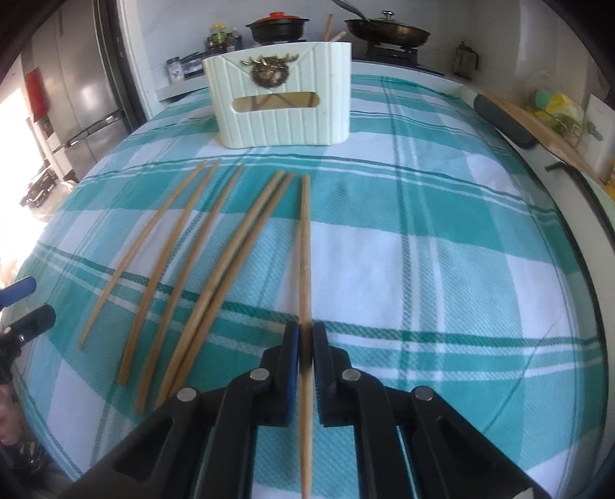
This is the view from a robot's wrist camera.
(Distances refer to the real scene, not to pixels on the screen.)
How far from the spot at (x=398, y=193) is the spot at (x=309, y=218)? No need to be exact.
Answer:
9 cm
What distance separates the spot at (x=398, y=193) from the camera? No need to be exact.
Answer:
19 cm
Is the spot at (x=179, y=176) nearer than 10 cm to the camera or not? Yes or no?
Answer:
No
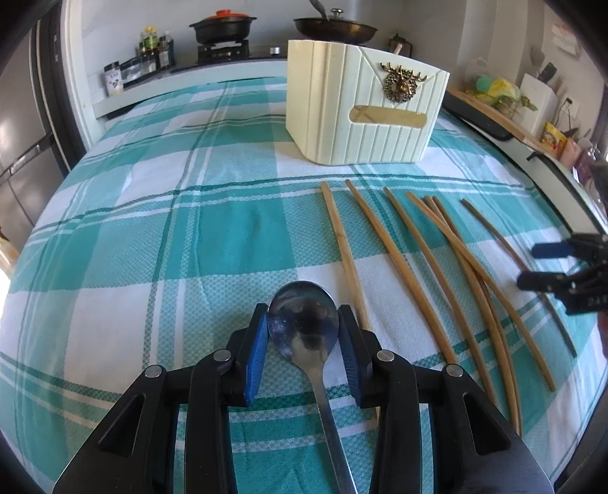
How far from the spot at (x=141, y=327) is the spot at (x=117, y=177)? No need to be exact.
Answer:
21 cm
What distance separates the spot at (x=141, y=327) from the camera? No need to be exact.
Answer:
11 cm
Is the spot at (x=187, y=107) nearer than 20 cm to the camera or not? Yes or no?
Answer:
No
